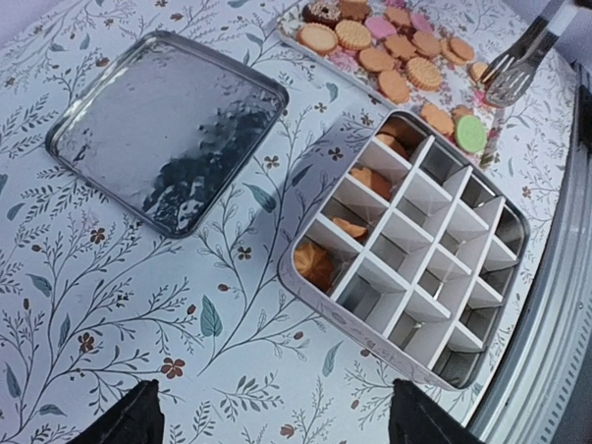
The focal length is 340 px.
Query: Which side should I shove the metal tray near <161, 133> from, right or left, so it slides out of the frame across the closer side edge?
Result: right
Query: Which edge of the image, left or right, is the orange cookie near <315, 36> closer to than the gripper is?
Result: right
